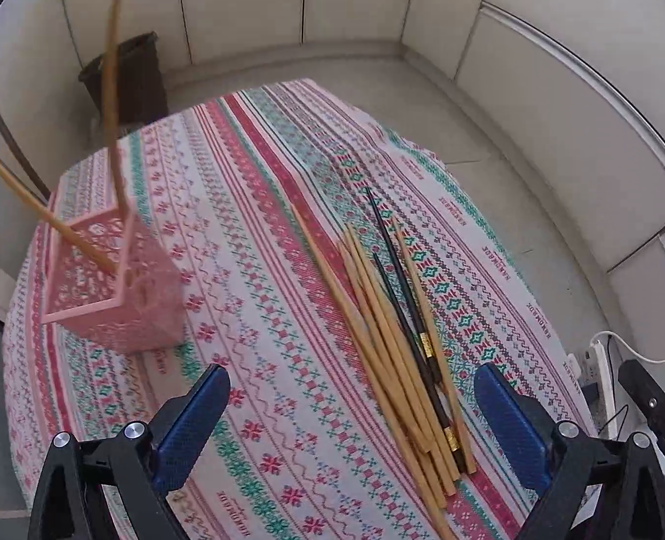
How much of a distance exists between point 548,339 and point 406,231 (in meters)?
0.175

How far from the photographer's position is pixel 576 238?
0.571 m

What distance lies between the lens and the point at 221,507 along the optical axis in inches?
6.34

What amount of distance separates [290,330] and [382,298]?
0.256 ft

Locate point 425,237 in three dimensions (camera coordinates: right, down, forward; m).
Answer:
(0.088, -0.032, 0.277)

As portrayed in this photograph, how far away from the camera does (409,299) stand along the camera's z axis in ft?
0.798

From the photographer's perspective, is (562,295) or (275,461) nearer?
(275,461)

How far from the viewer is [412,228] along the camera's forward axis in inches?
11.09

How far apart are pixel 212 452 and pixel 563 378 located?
31.2 cm

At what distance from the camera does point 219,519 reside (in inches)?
6.14

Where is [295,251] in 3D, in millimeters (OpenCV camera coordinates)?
(-33, -17, 263)

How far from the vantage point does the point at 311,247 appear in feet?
0.872

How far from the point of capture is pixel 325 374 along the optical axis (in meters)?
0.216

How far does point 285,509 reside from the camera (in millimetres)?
165

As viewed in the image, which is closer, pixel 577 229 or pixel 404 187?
pixel 404 187

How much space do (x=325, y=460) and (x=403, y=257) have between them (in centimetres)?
18.1

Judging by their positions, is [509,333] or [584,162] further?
[584,162]

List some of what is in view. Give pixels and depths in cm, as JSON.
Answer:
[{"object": "bench", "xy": [266, 160], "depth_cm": 30.5}, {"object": "pink basket", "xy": [108, 287], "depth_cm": 19.4}]
